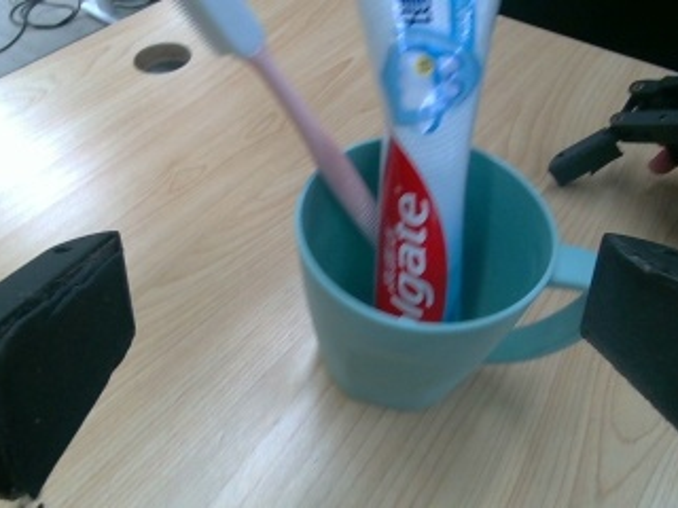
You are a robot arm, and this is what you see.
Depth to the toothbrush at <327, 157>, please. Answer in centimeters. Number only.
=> 16.4
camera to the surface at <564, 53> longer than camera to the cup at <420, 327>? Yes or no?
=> yes
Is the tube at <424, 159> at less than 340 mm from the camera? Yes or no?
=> yes
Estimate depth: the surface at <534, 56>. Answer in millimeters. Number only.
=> 407
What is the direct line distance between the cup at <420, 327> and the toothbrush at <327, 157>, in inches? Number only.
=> 2.7
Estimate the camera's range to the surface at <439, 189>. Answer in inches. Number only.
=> 5.9
